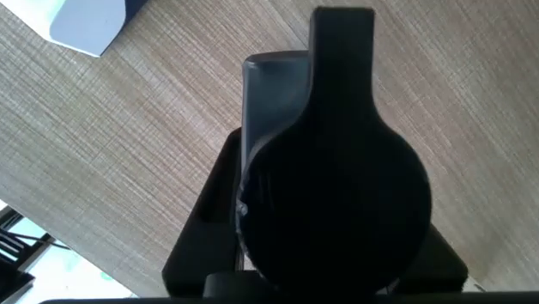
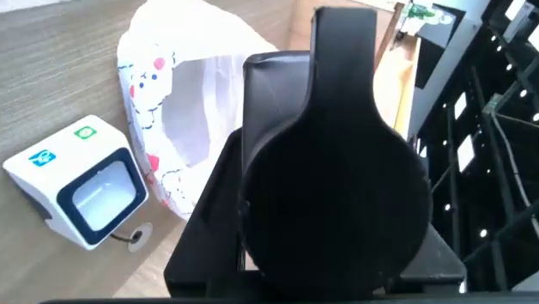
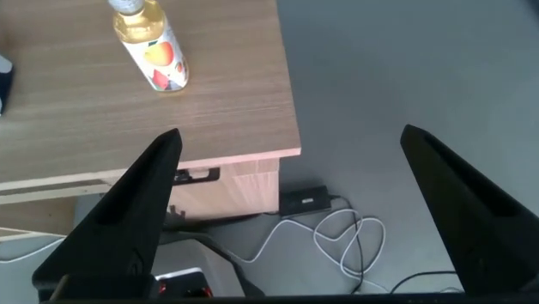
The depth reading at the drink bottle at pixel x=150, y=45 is 0.370 m.
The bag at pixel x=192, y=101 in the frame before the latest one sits 0.482 m from the camera.
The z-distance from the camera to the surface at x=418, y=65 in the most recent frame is 1.401 m.
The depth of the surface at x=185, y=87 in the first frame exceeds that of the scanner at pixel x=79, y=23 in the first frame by 0.057 m.
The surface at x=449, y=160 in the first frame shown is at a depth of 0.182 m.
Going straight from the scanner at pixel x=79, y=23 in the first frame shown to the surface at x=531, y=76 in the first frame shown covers 0.246 m.
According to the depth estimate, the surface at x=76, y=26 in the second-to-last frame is 0.265 m from the camera.
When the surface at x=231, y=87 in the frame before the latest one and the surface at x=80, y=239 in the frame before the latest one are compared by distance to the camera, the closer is the surface at x=80, y=239 in the frame before the latest one.
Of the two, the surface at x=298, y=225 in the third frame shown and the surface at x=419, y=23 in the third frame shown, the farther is the surface at x=419, y=23 in the third frame shown.
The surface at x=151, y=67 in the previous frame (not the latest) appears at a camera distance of 0.288 m.
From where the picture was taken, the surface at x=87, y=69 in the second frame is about 0.292 m away.
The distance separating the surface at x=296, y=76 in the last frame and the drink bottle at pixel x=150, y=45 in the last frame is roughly 1.061 m.
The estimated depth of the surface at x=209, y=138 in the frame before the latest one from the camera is 0.521 m.
